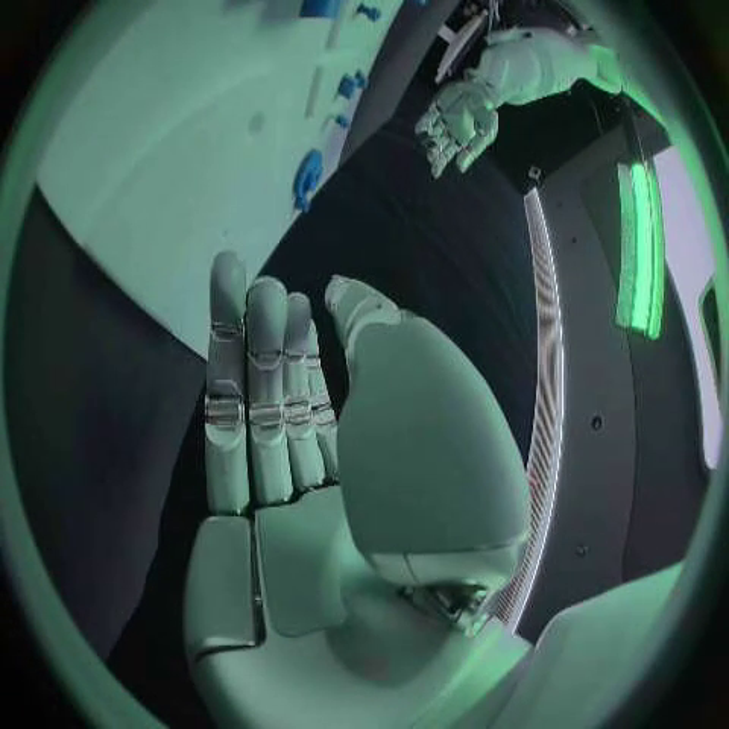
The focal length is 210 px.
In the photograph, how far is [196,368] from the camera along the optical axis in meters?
0.205

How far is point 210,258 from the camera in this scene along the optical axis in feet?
0.503

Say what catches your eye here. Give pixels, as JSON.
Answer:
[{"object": "board", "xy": [181, 169]}]

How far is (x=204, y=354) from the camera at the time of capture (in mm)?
211
